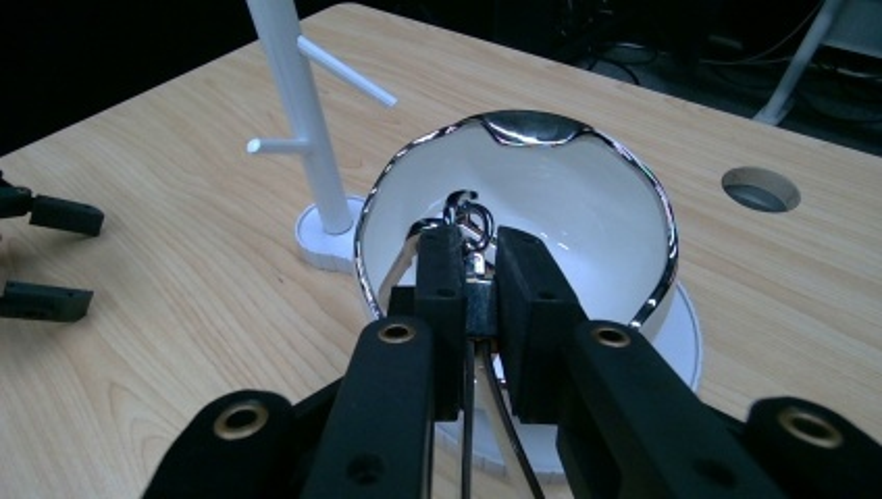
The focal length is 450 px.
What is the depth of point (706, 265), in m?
0.279
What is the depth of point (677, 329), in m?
0.236
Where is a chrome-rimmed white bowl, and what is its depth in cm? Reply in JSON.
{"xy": [564, 188], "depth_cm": 23.1}
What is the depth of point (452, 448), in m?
0.214
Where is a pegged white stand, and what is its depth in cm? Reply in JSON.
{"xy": [325, 223], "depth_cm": 29.6}
